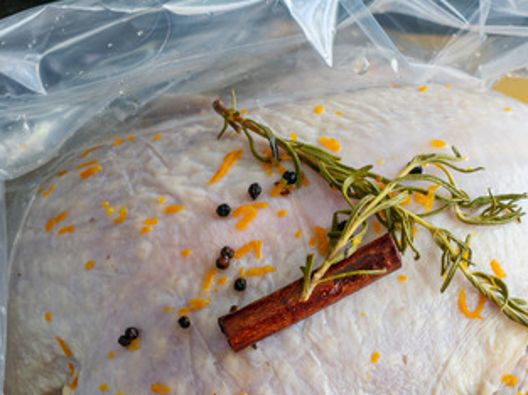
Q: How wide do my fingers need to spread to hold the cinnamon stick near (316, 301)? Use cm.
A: 1.5 cm
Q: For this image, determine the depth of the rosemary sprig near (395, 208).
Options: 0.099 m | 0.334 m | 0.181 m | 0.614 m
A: 0.614 m
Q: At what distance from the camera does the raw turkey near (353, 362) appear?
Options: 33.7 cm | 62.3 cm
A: 62.3 cm
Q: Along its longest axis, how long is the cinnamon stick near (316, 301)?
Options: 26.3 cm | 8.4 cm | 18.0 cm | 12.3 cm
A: 8.4 cm
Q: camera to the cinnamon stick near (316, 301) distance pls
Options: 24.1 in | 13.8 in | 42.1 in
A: 24.1 in
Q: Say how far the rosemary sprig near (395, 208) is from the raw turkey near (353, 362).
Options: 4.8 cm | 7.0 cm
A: 7.0 cm
